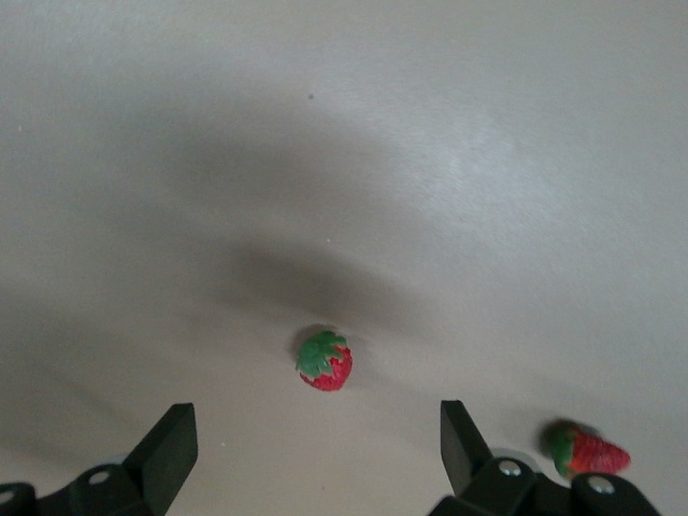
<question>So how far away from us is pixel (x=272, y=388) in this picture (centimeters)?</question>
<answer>~25.0 cm</answer>
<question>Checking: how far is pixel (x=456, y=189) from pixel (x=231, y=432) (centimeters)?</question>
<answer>~19.9 cm</answer>
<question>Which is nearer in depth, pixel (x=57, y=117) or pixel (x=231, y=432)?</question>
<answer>pixel (x=57, y=117)</answer>
